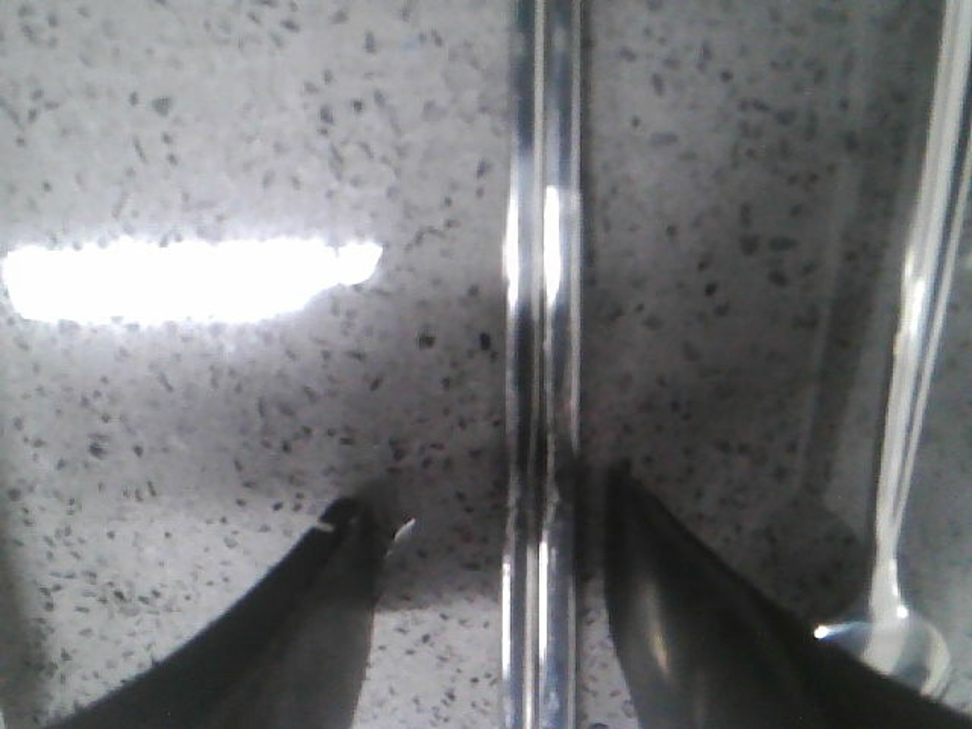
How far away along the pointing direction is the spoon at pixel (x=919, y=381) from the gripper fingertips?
about 0.013 m
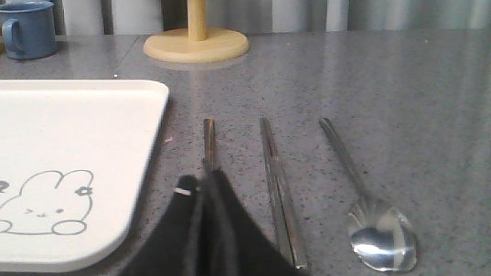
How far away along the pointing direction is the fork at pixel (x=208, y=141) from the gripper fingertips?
about 0.233 m
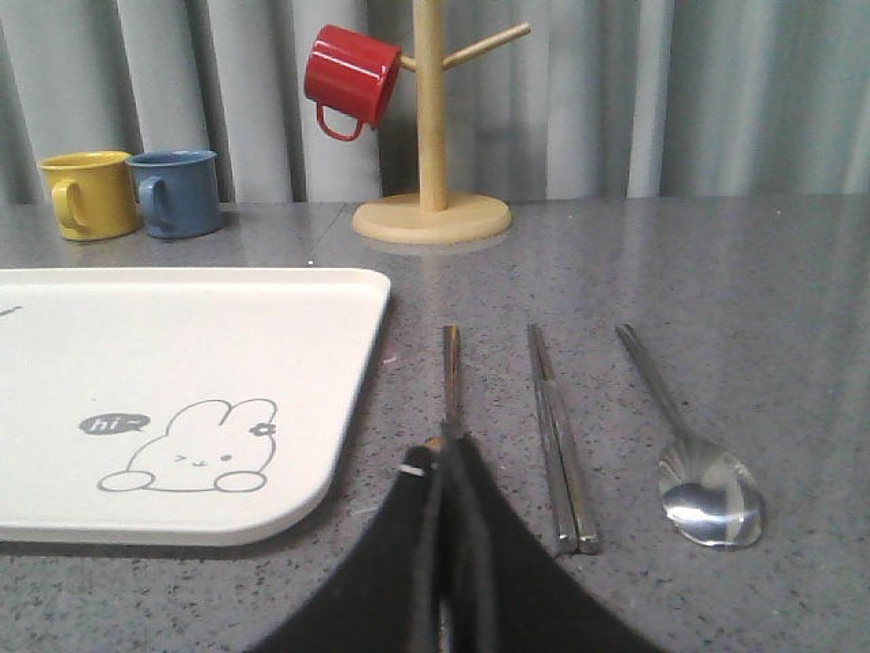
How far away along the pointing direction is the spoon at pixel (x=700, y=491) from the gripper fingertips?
about 0.120 m
